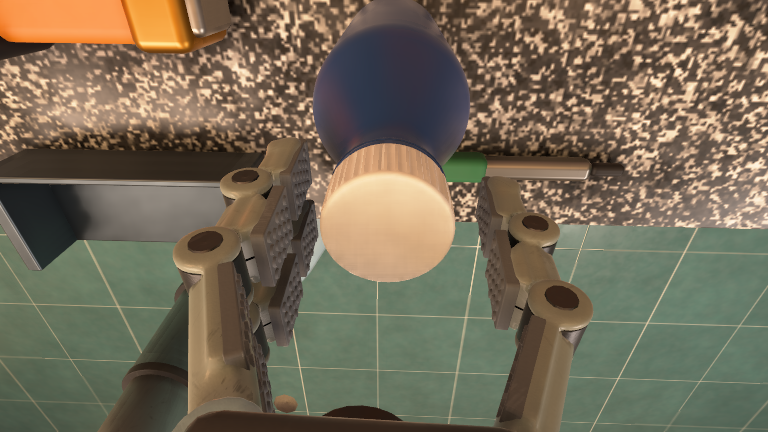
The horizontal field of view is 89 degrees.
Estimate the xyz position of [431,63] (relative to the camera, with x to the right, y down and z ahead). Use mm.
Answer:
(17, -53, 137)

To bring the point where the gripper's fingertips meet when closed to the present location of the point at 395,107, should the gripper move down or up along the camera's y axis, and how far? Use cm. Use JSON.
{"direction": "up", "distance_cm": 2.8}

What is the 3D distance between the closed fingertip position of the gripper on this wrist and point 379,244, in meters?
0.05

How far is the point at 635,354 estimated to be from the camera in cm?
177.2

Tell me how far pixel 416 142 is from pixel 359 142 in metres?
0.02

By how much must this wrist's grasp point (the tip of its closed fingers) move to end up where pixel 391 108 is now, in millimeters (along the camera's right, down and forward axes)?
(-2, -28, -27)

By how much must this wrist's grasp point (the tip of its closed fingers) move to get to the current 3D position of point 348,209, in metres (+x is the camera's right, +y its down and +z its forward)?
(-0.012, 0.003, -0.057)

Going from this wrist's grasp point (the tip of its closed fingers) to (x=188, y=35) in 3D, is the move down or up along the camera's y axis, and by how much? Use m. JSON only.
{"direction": "up", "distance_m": 0.098}

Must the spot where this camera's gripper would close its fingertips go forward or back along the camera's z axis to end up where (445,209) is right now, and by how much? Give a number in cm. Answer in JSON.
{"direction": "back", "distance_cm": 5.8}

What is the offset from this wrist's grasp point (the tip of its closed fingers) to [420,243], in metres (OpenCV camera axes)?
(0.005, 0.011, -0.053)

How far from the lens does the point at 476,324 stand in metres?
1.71

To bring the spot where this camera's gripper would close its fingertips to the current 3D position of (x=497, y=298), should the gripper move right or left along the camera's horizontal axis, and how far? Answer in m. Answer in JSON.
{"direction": "right", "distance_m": 0.027}

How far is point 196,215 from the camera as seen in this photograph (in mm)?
349

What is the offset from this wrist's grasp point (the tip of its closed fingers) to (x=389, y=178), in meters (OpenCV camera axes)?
(-0.003, -0.004, -0.062)

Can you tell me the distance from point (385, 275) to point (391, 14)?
0.412 ft

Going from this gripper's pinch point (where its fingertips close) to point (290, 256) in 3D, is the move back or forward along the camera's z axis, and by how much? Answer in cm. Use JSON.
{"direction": "back", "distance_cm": 1.8}

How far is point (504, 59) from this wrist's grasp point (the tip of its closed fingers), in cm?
18.7

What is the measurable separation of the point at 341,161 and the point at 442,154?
0.139 ft

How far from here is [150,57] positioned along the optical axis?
285mm

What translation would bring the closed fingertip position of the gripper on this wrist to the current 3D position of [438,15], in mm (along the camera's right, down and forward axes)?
(33, -130, 118)
